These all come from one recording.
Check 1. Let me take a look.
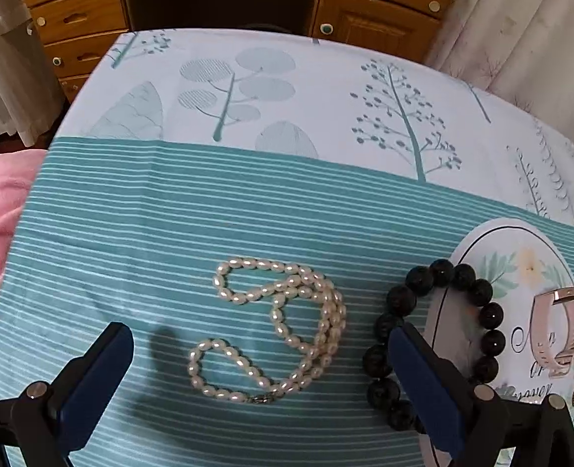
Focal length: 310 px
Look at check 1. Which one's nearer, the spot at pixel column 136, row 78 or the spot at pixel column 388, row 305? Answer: The spot at pixel column 388, row 305.
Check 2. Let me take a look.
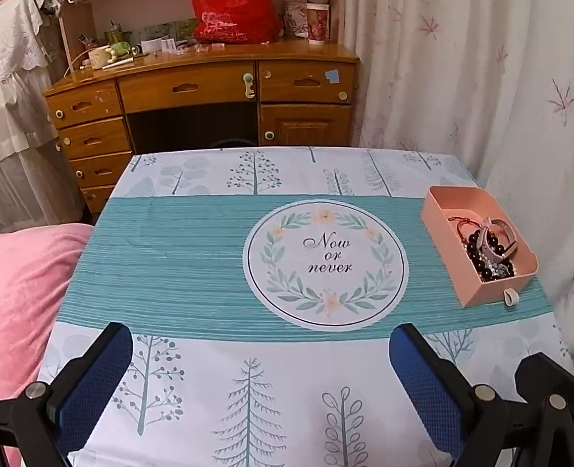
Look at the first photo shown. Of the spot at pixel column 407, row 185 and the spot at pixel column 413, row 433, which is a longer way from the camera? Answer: The spot at pixel column 407, row 185.
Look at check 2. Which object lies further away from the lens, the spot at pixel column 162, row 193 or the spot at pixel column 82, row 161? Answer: The spot at pixel column 82, row 161.
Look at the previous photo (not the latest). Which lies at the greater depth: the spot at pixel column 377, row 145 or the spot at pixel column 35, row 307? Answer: The spot at pixel column 377, row 145.
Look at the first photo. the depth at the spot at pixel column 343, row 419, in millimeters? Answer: About 118 millimetres.
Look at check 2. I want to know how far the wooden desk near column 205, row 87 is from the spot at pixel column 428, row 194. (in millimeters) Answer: About 836 millimetres.
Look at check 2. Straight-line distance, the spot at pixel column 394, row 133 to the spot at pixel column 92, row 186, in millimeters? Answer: About 1214 millimetres.
